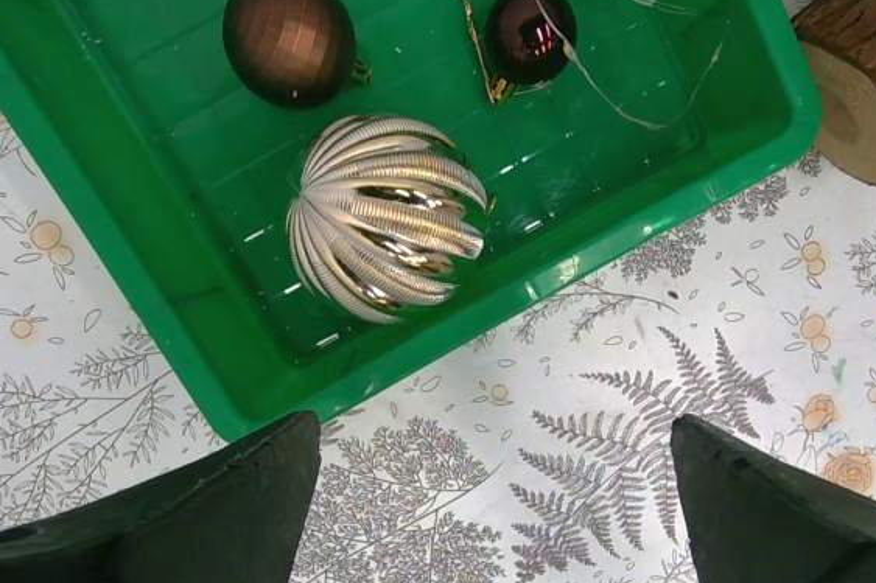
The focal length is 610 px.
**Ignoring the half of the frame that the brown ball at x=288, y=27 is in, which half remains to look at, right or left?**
right

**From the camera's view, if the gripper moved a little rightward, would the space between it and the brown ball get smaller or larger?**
larger

